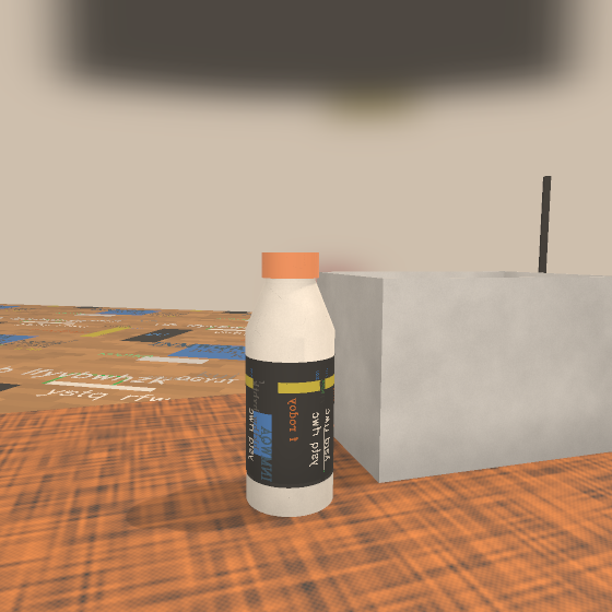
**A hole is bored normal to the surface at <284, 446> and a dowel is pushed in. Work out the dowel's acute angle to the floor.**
0 deg

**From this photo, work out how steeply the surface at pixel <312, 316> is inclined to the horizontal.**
68 deg

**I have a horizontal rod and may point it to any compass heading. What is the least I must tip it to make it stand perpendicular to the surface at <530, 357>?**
0 deg

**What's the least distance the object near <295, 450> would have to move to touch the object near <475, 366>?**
0.03 m

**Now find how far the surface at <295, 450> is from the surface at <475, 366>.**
0.12 m

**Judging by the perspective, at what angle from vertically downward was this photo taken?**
84 deg

